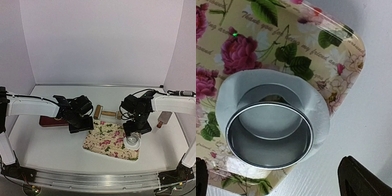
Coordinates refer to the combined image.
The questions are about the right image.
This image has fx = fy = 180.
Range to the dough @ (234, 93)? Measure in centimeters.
14.6
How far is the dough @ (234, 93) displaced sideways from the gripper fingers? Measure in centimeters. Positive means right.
-3.5
